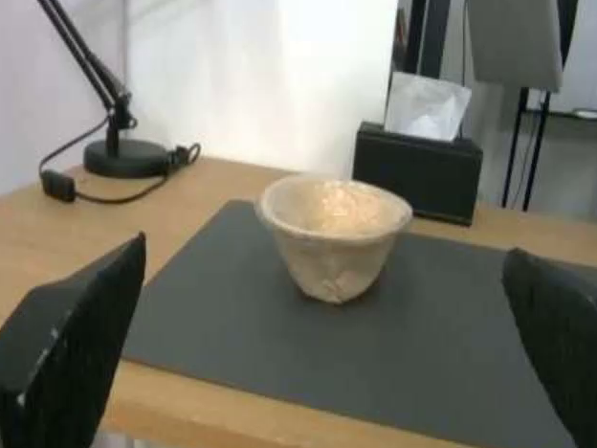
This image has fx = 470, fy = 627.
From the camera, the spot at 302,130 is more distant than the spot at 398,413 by 59.7 cm.
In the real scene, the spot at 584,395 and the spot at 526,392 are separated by 31.5 cm, point to point.
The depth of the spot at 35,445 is 8.0 cm.
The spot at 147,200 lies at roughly 69.1 cm from the camera.
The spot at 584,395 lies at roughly 9.7 cm from the camera.
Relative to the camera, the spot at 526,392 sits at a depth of 37.6 cm.
